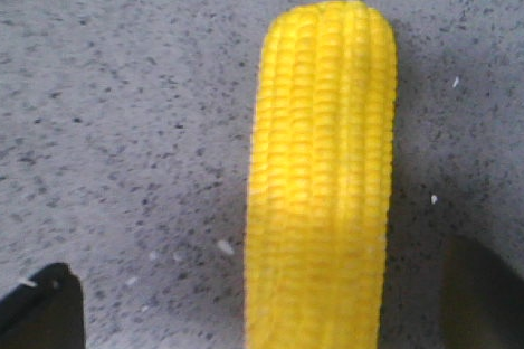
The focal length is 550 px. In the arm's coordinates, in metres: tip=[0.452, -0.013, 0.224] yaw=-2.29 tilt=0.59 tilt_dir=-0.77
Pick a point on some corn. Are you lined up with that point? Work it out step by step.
Corn: pixel (322, 141)
Spot straight below the gripper: (262, 292)
Gap right in the picture ≈ 0.021 m
Gap up in the picture ≈ 0.049 m
Picture right, in the arm's axes = (cos(yaw), sin(yaw)) = (cos(-2.29), sin(-2.29)) = (-0.659, -0.752)
Picture up, in the arm's axes = (-sin(yaw), cos(yaw)) = (0.752, -0.659)
Move = gap right × picture right + gap up × picture up = 0.021 × (-0.659, -0.752) + 0.049 × (0.752, -0.659) = (0.023, -0.048) m
Goal = tip + move = (0.452, -0.013) + (0.023, -0.048) = (0.475, -0.061) m
Length of the move = √(0.023² + (-0.048)²) = 0.053 m
Lined up (within 0.02 m)? 0.053 ≥ 0.02, so no
